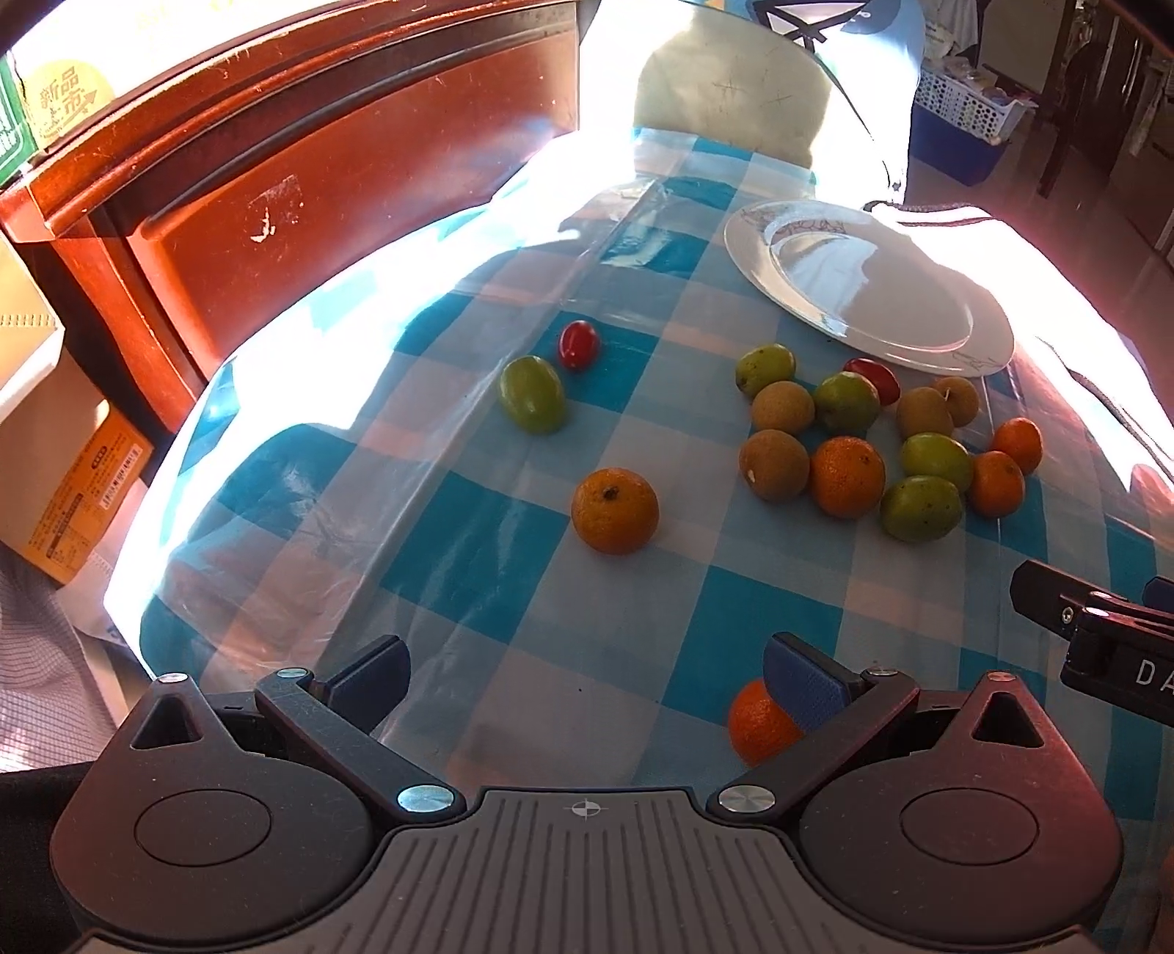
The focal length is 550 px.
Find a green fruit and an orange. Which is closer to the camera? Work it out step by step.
Green fruit: at (527, 385), depth ≈ 22.2 cm
Orange: at (613, 505), depth ≈ 18.8 cm
Depths: 18.8 < 22.2
Closer: orange
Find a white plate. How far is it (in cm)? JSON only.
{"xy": [845, 273], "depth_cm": 30.4}
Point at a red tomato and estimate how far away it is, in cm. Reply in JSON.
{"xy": [580, 339], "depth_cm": 24.9}
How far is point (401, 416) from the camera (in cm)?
24.4
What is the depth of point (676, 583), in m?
0.199
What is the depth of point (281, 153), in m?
0.197
